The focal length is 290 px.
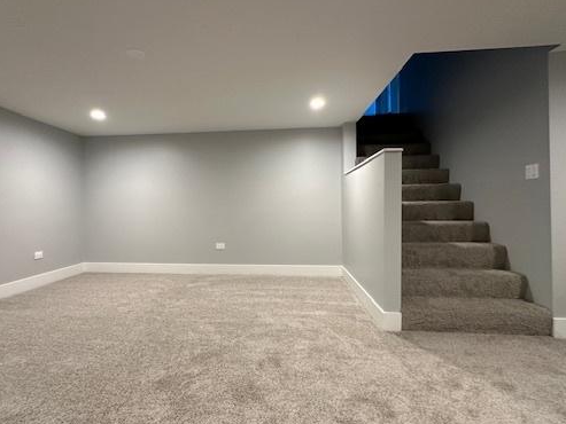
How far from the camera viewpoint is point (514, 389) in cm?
178

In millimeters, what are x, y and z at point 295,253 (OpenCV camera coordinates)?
(156, 624, 4391)

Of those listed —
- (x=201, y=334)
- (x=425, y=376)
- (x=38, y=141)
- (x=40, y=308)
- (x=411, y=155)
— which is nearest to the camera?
(x=425, y=376)

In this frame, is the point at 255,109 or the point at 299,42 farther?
the point at 255,109

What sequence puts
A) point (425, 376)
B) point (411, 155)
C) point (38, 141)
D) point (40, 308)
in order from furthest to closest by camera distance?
point (411, 155) > point (38, 141) > point (40, 308) > point (425, 376)

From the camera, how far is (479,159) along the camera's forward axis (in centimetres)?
330

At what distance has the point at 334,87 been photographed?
287 centimetres

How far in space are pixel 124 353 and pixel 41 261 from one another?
9.05 ft

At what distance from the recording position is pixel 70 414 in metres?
1.36

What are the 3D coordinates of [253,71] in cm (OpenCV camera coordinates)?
(-27, -120, 243)

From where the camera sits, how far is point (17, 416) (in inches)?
52.1

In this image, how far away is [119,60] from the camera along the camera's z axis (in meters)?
2.12

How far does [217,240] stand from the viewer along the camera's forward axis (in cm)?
444

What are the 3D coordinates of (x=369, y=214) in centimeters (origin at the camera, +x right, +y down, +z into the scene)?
(80, 2, 287)

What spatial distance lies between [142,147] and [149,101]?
1614 millimetres

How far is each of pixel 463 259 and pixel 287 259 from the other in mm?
2195

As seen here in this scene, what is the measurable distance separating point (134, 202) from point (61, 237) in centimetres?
114

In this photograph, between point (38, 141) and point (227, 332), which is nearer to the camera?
point (227, 332)

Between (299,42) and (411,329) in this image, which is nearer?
(299,42)

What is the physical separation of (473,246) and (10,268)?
16.8ft

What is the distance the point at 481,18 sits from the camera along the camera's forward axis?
1.91 metres

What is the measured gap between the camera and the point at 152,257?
14.6 ft

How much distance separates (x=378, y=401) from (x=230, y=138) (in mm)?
3781
